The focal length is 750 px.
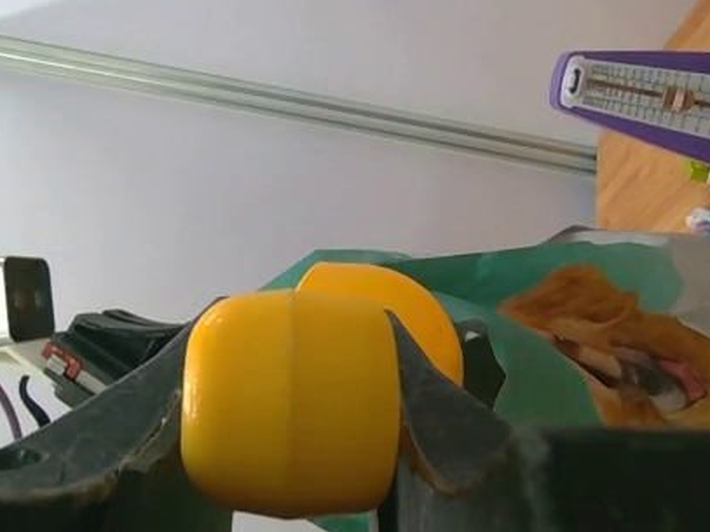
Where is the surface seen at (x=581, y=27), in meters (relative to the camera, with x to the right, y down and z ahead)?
(0.253, -0.268, 0.830)

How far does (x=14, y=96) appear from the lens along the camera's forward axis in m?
1.01

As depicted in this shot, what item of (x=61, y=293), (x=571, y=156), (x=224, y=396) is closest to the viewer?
(x=224, y=396)

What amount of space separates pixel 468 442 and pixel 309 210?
924 millimetres

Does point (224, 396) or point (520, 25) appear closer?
point (224, 396)

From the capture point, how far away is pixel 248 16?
0.90 meters

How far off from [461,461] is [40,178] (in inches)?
39.48

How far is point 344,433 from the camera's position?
8.8cm

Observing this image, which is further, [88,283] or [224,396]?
[88,283]

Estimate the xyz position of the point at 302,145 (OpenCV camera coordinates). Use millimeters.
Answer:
(-73, -168, 1030)

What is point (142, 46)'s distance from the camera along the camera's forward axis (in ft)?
3.25

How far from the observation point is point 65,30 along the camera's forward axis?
0.99 metres

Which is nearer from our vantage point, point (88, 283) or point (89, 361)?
point (89, 361)

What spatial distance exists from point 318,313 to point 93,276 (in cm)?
90.1

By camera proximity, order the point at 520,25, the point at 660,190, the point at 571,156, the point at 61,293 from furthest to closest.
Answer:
1. the point at 571,156
2. the point at 61,293
3. the point at 520,25
4. the point at 660,190

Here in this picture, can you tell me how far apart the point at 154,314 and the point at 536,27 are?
56.7 centimetres

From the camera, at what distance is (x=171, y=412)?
9.3 centimetres

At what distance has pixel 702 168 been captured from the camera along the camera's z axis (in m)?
0.65

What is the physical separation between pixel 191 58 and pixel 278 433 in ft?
3.23

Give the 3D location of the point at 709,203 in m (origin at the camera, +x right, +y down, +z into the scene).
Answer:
(0.290, -0.052, 0.618)

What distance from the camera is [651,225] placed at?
31.11 inches

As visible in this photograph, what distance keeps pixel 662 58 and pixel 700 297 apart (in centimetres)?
19.0

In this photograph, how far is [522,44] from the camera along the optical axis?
2.865 ft
